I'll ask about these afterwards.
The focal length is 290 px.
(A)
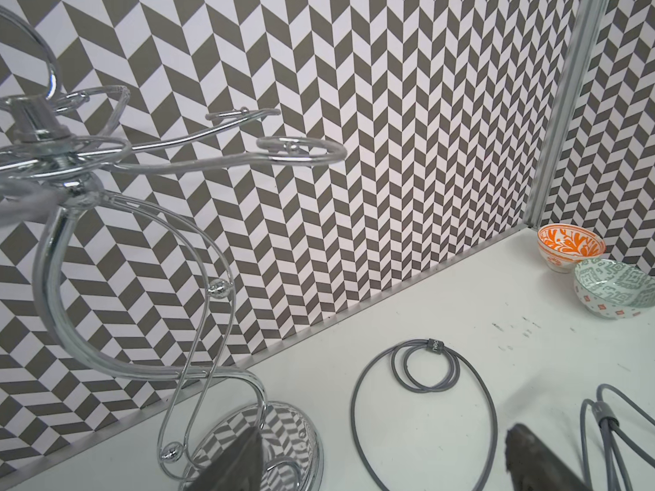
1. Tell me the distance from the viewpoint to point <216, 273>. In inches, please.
15.4 inches
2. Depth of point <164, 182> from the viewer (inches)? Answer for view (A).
13.0 inches
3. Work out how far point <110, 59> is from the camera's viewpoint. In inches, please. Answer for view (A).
11.1 inches
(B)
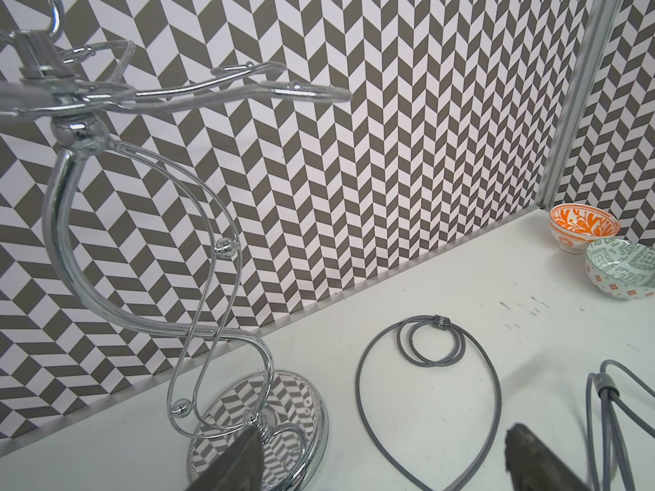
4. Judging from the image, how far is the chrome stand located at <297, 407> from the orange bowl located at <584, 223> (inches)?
23.1 inches
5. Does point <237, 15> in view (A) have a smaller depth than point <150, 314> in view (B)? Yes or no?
yes
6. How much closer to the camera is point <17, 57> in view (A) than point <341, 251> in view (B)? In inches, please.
8.4 inches
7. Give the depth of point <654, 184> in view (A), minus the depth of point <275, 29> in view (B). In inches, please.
5.5 inches
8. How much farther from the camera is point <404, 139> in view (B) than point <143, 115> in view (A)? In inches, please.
5.3 inches
